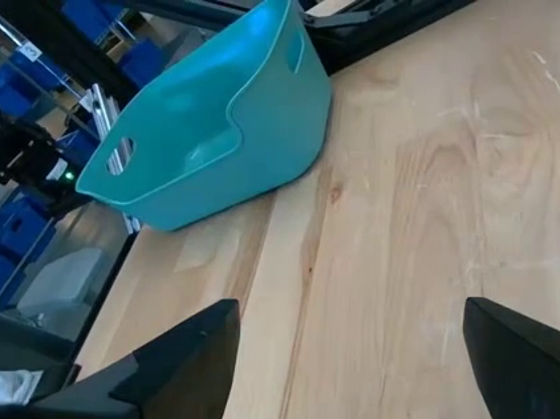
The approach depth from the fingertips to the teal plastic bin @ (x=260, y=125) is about 179 millimetres.
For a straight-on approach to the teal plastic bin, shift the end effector 42 millimetres left and 28 millimetres up.
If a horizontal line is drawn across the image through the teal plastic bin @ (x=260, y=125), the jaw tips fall below it.
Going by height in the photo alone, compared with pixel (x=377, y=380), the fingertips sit higher.
